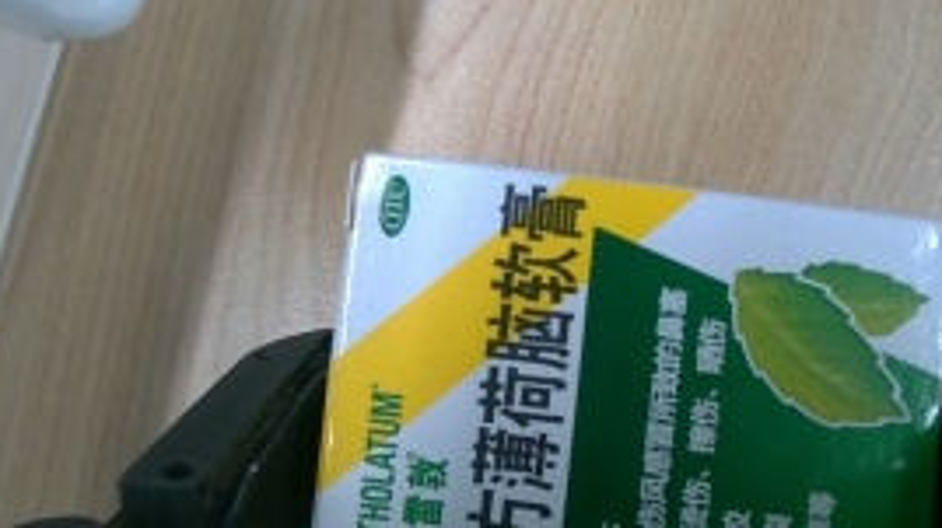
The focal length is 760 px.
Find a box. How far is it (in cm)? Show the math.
Location: (632, 421)
Edge pixels: (331, 379), (937, 445)
Span in the image = sqrt((937 - 331)**2 + (445 - 379)**2) = 610 px
Actual span ~ 5.6 cm
Depth = focal length * actual span / span in the image = 760 * 5.6 / 610 = 7.0 cm
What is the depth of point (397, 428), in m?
0.074
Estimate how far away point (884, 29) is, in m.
0.123
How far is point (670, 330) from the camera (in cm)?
7.6
